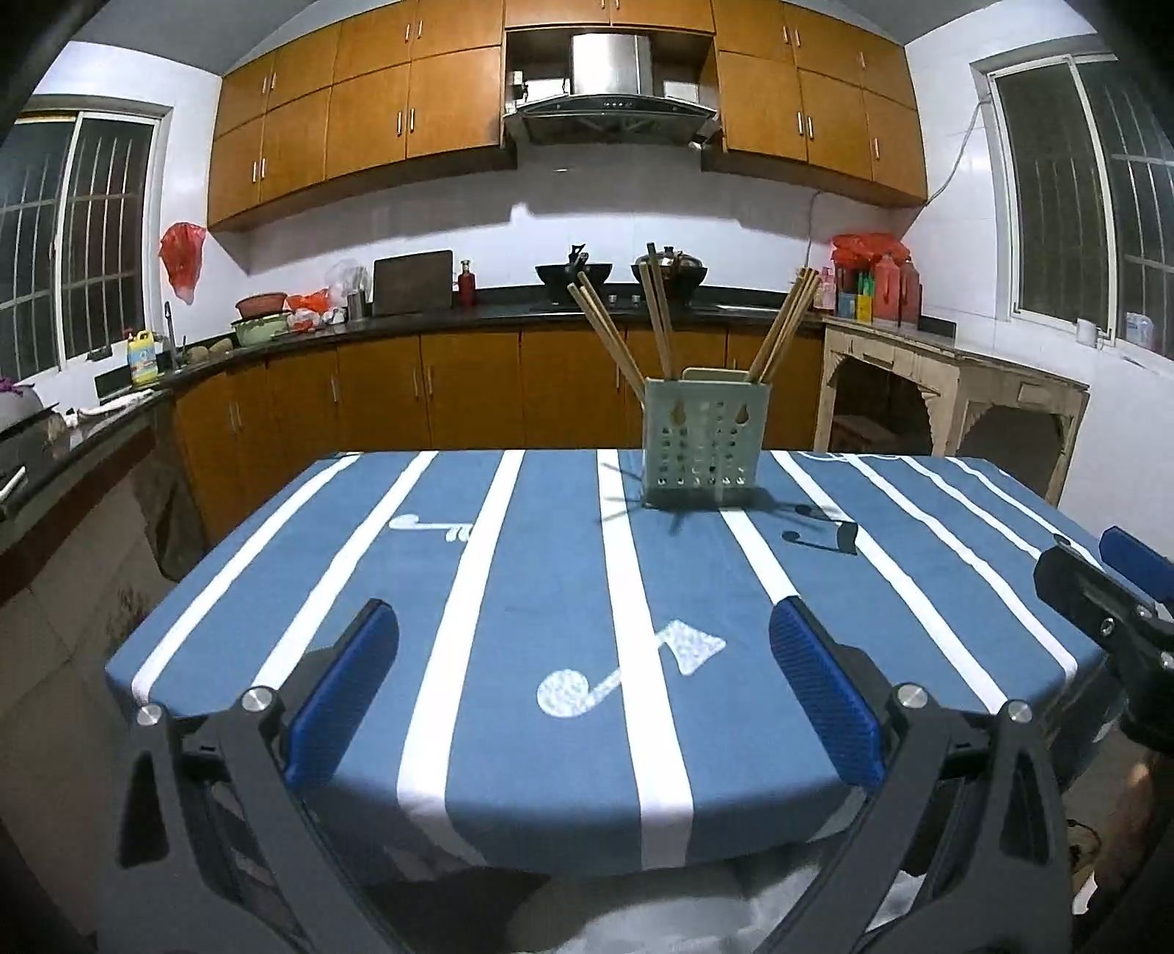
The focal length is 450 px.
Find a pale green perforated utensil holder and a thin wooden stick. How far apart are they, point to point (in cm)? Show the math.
Pale green perforated utensil holder: pixel (706, 419), depth ≈ 44.4 cm
Thin wooden stick: pixel (613, 346), depth ≈ 43.6 cm
Gap across the image ≈ 11.9 cm
Depth gap = 44.4 - 43.6 = 0.8 cm
Straight-line distance = sqrt(gap across the image^2 + depth gap^2) = sqrt(11.9^2 + 0.8^2) = 11.9 cm
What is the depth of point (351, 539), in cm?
41.7
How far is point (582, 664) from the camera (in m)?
0.284
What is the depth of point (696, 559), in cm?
39.5
